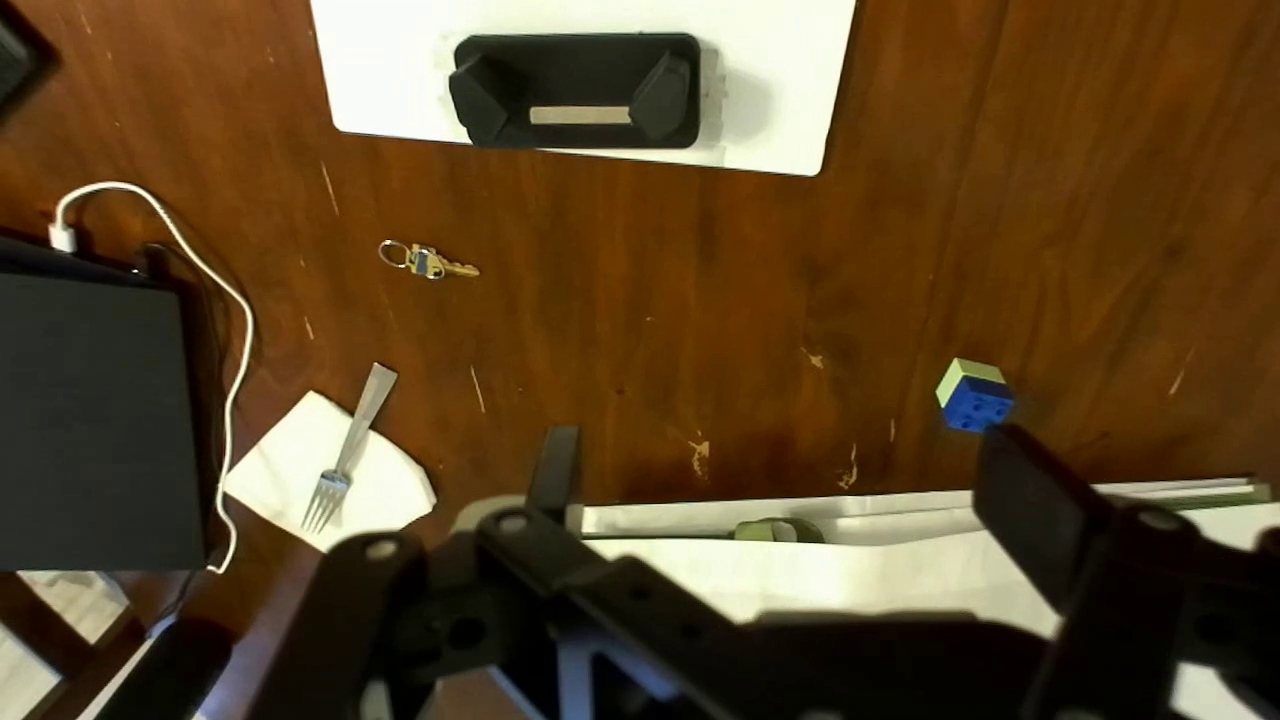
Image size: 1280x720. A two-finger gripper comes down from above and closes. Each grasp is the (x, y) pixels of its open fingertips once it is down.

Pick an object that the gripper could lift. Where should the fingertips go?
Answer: [[922, 400], [1011, 361]]

